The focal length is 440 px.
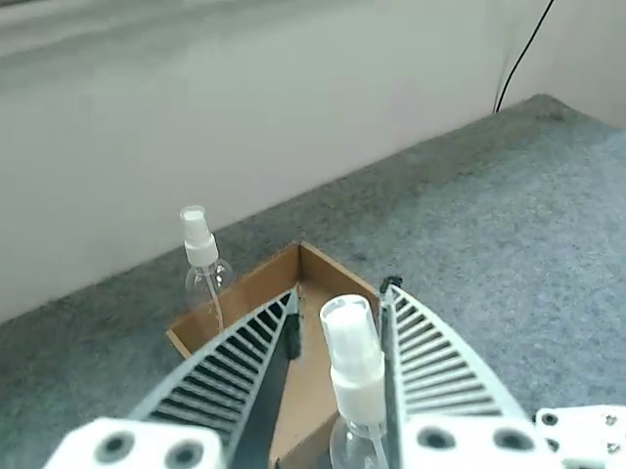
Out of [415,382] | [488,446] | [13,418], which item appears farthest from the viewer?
[13,418]

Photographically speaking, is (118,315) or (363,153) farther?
(363,153)

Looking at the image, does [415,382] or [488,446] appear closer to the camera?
[488,446]

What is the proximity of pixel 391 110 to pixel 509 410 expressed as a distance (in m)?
0.545

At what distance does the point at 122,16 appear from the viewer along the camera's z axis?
0.369 metres

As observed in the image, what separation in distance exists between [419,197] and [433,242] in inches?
3.24

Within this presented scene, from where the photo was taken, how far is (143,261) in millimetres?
499

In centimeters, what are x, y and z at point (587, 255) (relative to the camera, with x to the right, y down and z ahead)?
(27.5, 2.3, 44.3)

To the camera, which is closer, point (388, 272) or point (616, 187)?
point (388, 272)

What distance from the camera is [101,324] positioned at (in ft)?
1.423

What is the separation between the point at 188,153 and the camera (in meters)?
0.468

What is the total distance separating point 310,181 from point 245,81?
6.26 inches

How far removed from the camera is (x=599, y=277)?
42.1cm

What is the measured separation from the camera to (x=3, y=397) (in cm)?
38.2

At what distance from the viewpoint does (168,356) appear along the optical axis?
1.308 ft

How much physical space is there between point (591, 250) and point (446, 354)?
43.1cm

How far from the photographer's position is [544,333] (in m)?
0.380

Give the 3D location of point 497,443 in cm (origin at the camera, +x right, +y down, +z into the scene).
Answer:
(3.1, 3.5, 7.4)

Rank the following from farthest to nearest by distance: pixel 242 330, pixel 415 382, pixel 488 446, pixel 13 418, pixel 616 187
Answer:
pixel 616 187
pixel 13 418
pixel 242 330
pixel 415 382
pixel 488 446

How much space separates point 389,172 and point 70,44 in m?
0.385

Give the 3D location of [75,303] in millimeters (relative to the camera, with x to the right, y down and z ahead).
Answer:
(-246, 73, 460)

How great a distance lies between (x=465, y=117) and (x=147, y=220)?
0.479 m

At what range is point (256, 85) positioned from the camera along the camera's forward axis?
1.539ft
